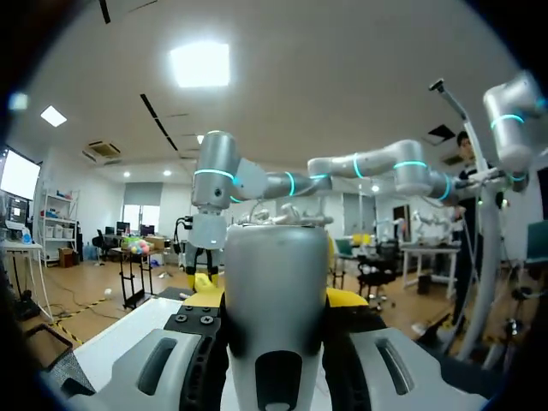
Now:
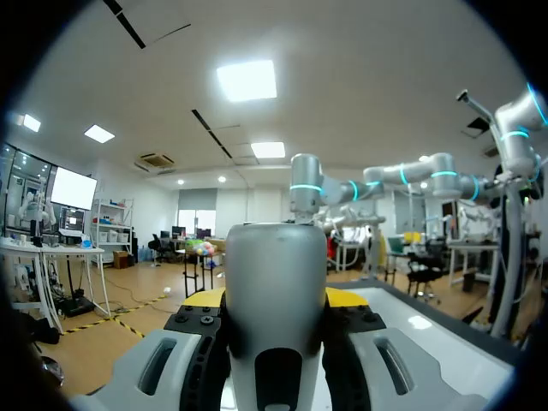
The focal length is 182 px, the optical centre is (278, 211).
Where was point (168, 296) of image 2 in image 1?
[108, 299]
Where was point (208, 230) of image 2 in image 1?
[152, 227]
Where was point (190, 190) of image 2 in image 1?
[136, 183]
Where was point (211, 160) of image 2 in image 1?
[157, 151]
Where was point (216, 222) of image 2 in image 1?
[159, 218]
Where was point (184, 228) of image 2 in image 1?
[128, 224]
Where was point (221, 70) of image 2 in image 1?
[175, 52]
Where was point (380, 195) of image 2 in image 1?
[326, 192]
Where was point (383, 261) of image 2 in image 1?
[330, 263]
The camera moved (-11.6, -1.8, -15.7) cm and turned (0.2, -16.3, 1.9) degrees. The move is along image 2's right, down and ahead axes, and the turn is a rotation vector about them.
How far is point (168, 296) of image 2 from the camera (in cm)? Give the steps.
In image 1: (108, 299)
Lens distortion: too large to triangulate
Depth by eye ≈ 211.2 cm
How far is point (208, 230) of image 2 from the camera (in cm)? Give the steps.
In image 1: (152, 227)
Lens distortion: too large to triangulate
Depth by eye ≈ 511.0 cm
